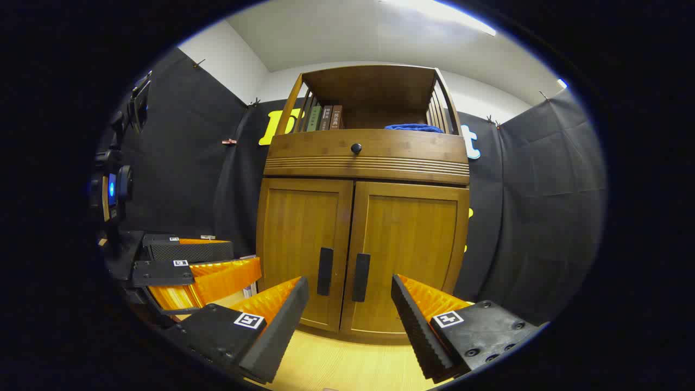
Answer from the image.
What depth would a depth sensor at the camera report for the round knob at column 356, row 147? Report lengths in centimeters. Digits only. 28.4
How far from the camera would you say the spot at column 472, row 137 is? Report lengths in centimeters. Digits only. 99.2
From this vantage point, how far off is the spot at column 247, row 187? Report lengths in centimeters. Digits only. 81.9
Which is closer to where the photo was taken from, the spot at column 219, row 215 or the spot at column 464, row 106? spot at column 219, row 215
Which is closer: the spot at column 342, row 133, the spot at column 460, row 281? spot at column 342, row 133
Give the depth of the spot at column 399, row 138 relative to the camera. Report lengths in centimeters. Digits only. 28.0
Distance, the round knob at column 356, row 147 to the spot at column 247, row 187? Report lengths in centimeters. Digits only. 76.6
